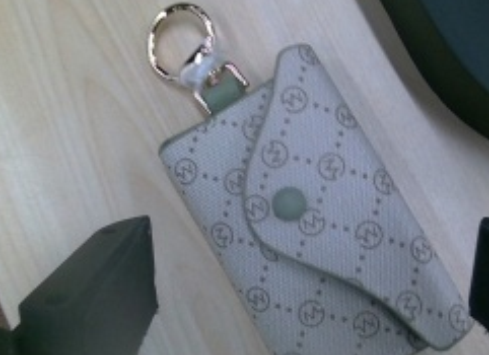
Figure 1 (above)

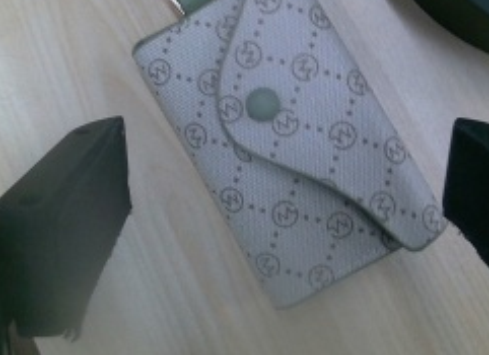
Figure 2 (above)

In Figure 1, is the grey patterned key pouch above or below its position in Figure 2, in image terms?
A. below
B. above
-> A.
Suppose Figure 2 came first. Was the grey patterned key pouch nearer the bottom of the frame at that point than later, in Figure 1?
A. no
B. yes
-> A.
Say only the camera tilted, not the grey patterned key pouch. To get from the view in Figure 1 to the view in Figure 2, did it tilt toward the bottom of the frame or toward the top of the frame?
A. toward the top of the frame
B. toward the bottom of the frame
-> B.
